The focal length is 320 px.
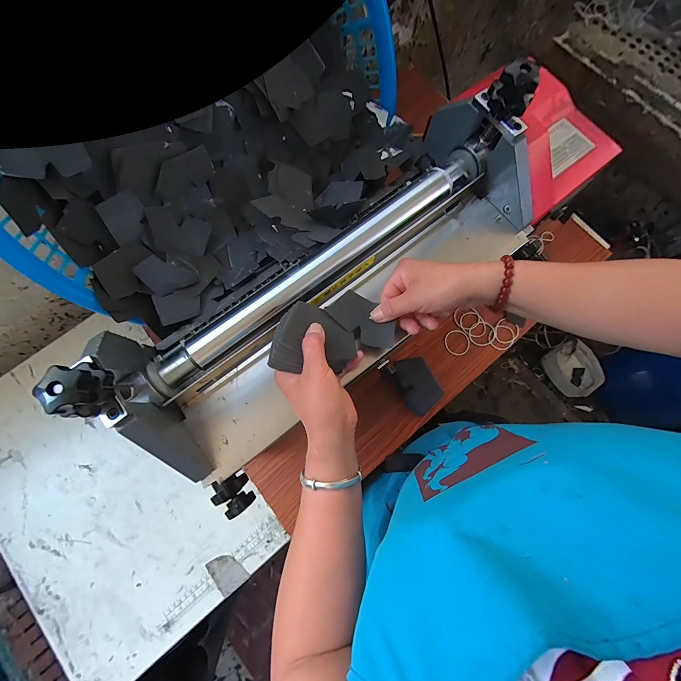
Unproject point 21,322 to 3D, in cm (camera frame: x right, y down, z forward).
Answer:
(-60.9, -3.5, 60.1)

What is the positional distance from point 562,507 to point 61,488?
2.311 feet

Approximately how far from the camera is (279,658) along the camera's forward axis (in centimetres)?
26.7

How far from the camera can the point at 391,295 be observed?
1.191 feet

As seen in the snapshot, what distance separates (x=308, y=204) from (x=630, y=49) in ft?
2.536

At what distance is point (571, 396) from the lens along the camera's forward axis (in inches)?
48.44

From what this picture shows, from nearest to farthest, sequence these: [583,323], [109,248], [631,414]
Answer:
[583,323]
[109,248]
[631,414]

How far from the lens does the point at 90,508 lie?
0.523m

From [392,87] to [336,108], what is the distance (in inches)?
3.47

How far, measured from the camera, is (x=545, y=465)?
20.1 centimetres

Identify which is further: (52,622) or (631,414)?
(631,414)

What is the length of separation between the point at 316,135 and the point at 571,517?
1.803ft

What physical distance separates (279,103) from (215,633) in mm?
822

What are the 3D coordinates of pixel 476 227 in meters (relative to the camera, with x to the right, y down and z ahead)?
(0.189, -0.157, 0.438)

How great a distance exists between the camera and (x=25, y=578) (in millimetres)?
501

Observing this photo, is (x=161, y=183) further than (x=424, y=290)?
Yes

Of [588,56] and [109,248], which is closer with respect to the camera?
[109,248]

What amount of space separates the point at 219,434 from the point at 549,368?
131.3 centimetres

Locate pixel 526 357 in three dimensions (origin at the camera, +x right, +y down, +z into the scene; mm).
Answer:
(758, 70, 1287)

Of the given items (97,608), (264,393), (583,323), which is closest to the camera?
(583,323)

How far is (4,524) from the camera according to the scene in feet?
1.694

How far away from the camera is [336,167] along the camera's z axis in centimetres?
52.8

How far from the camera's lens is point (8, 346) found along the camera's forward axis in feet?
2.040
